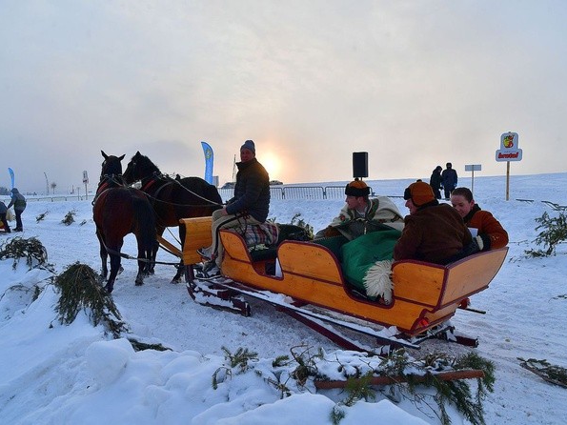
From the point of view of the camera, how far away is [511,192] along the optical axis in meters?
19.1

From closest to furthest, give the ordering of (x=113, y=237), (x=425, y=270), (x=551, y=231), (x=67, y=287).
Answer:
(x=425, y=270)
(x=67, y=287)
(x=113, y=237)
(x=551, y=231)

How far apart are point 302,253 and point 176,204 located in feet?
12.5

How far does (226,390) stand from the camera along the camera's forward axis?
7.13 ft

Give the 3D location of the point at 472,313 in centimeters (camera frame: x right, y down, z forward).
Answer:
(241, 129, 484)

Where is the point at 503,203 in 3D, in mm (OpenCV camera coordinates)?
(7366, -300, 12678)

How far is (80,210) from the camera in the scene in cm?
2336

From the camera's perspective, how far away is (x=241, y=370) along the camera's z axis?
2303 millimetres

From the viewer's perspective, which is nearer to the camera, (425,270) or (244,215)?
(425,270)

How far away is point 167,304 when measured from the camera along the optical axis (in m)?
5.25

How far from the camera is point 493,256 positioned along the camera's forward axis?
3470 mm

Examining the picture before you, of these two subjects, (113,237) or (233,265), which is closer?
(233,265)

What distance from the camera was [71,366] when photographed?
291 centimetres

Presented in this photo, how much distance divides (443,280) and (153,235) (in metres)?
4.69

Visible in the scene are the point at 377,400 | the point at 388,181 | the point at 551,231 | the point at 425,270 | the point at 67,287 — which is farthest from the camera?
the point at 388,181

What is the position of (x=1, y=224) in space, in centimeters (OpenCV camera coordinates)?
(-1099, 47, 1493)

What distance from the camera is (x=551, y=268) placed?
6720 mm

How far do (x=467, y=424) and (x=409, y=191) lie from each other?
1.85m

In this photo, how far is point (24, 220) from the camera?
20.7 m

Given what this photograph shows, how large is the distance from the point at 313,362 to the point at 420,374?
0.60 metres

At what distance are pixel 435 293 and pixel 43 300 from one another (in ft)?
13.3

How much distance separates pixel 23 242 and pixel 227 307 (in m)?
4.27

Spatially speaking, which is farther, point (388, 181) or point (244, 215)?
point (388, 181)
